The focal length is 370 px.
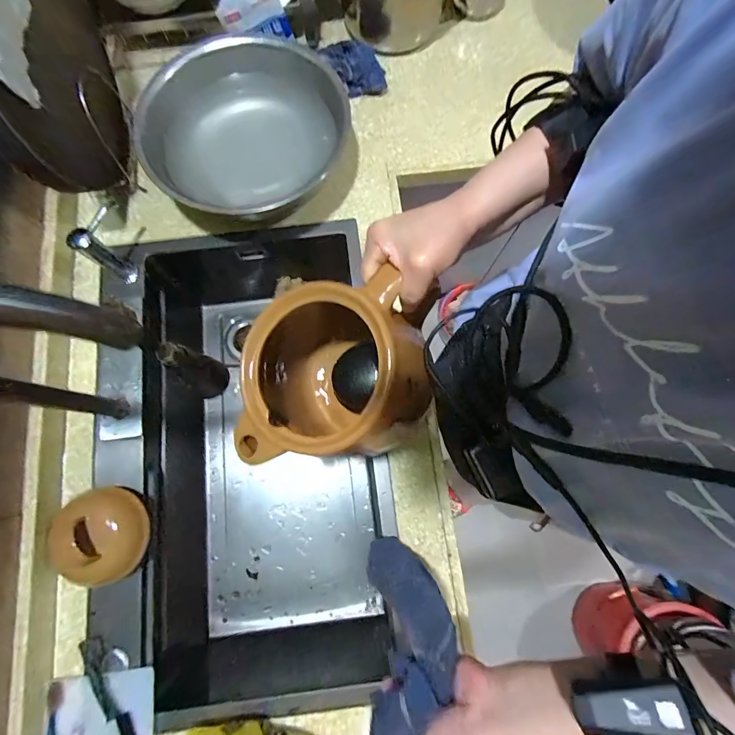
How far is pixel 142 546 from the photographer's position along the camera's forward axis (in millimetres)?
533

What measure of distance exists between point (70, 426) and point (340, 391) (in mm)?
439

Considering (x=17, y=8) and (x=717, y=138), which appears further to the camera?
(x=17, y=8)

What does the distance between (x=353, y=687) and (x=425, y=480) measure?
29.1cm

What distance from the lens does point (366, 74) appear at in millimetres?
698

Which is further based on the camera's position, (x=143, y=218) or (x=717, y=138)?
(x=143, y=218)

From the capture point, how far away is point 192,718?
49.5 cm

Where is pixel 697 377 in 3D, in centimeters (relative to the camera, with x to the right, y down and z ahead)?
(16.0, 0.5, 18.1)

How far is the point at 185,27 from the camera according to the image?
2.244ft

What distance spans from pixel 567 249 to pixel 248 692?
671 mm

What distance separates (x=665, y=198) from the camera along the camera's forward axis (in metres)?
0.183

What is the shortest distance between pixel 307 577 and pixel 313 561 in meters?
0.029

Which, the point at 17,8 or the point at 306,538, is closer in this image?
the point at 17,8

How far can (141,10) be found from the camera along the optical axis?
2.129 feet

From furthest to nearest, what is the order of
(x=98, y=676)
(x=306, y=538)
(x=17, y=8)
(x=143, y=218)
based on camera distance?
(x=306, y=538) → (x=143, y=218) → (x=98, y=676) → (x=17, y=8)

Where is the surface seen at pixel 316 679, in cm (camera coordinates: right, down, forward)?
(-7.3, 44.6, 53.4)

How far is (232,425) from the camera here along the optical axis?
0.782 m

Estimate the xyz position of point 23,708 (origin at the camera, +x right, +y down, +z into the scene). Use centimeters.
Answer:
(-43.1, 42.7, 46.8)

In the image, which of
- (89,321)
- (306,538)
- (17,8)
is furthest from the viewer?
(306,538)

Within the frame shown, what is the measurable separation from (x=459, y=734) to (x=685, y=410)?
0.325 metres

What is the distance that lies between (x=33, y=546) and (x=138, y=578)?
147 mm

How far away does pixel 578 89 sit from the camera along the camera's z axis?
0.303 metres

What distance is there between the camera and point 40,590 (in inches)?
20.59
